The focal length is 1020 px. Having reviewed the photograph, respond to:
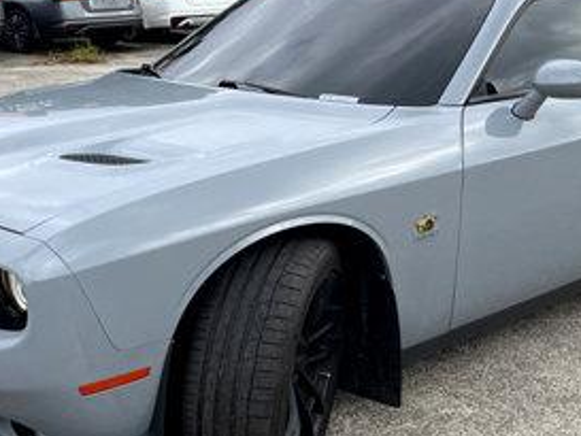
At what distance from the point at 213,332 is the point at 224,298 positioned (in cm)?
9

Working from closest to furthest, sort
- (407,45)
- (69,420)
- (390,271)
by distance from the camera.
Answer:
(69,420)
(390,271)
(407,45)

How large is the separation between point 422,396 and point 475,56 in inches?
45.2

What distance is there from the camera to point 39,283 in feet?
7.34

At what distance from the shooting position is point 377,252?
289 cm

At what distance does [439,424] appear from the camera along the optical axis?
3273 millimetres

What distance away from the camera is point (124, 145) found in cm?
282

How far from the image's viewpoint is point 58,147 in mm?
2811

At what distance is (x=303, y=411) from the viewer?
2.82m

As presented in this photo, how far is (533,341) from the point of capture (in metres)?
3.93

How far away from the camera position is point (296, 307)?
2.58m

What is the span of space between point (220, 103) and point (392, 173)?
0.68 m

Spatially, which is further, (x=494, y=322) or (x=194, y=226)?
(x=494, y=322)

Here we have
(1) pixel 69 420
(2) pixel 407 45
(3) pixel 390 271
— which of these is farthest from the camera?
(2) pixel 407 45

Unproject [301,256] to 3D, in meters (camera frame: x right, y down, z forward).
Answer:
(0.03, 0.10, 2.66)

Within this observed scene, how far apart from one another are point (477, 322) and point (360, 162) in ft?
2.58

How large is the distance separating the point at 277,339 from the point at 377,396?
23.5 inches

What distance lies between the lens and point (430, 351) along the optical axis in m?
3.18

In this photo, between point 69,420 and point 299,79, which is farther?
point 299,79

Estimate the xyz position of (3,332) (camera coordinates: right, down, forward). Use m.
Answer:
(-0.66, 0.26, 2.33)

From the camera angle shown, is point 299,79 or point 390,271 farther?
point 299,79

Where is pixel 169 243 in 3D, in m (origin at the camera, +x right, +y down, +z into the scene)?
(-0.29, 0.06, 2.40)

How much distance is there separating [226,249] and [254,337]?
0.23m
